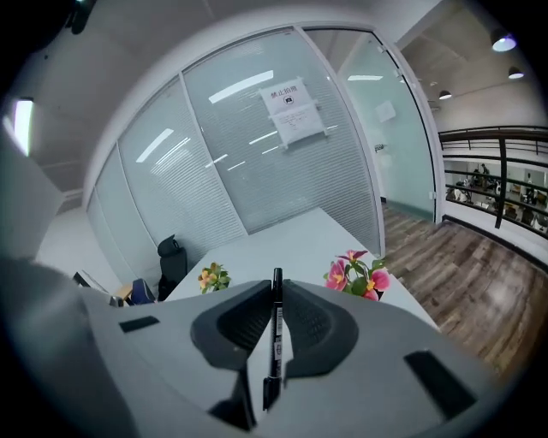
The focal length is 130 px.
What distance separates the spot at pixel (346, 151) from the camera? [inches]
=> Somewhere near 32.9 inches.
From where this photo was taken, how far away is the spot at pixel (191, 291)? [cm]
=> Roughly 53.3 centimeters.
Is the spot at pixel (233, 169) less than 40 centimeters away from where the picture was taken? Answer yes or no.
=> no
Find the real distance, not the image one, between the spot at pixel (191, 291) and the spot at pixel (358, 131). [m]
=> About 1.471 meters.
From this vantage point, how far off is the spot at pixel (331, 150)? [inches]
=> It's about 32.9 inches away.
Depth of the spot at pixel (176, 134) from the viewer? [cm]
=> 80.3 centimeters, roughly.
